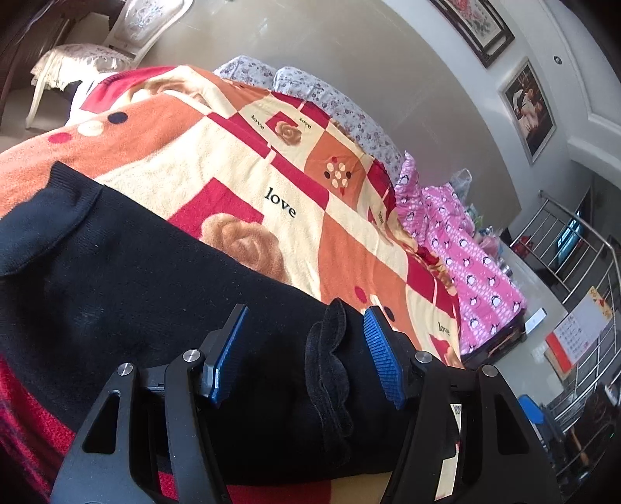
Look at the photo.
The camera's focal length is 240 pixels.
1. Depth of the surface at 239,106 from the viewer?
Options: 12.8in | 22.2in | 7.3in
22.2in
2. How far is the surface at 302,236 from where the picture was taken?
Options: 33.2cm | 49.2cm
33.2cm
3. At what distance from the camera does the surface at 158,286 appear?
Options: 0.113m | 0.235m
0.113m
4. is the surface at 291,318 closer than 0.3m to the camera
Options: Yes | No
Yes
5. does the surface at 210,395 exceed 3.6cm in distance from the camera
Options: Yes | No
Yes
